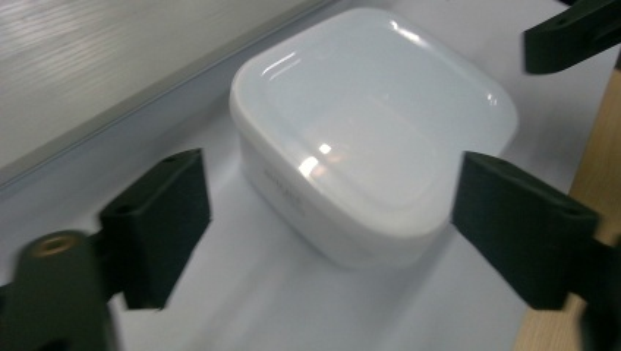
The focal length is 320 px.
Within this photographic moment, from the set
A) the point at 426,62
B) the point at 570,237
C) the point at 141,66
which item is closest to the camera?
the point at 570,237

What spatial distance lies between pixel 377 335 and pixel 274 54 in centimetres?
14.7

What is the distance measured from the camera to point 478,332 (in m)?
0.166

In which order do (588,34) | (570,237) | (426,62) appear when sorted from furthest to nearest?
(426,62) > (588,34) > (570,237)

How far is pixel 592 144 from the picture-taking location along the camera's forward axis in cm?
25.8

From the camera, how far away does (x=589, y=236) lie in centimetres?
6.4

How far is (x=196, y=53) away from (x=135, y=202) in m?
0.172

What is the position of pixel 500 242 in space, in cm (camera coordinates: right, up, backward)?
(4.8, -1.7, -8.1)

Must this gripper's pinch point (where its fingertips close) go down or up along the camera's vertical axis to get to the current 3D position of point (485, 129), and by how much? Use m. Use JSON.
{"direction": "up", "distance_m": 0.024}

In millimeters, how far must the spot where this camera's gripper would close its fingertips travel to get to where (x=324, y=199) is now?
12

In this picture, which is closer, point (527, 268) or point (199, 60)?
point (527, 268)

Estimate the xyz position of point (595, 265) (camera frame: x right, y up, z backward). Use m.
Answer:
(0.057, -0.018, -0.064)

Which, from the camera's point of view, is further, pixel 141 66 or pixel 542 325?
pixel 141 66

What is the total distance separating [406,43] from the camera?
0.174 metres

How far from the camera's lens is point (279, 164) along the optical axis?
128 mm

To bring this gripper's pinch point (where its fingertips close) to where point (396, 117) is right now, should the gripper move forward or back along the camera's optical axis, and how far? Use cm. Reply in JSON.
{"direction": "forward", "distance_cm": 3.5}

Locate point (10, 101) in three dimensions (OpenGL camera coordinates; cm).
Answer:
(-16.4, 4.1, -17.3)

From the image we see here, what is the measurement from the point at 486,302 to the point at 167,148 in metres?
0.205

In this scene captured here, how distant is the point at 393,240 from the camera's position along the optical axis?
0.117 metres

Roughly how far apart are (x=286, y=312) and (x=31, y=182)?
5.96 inches

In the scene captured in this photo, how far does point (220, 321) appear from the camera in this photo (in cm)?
15.0

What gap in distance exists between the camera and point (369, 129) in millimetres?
140

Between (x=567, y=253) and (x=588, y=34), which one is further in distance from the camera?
(x=588, y=34)

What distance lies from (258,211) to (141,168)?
72mm

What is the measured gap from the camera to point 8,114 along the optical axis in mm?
169

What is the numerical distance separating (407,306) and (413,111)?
0.101 m

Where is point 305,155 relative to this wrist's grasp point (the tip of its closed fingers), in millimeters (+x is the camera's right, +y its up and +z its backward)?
(-12, 10, -15)
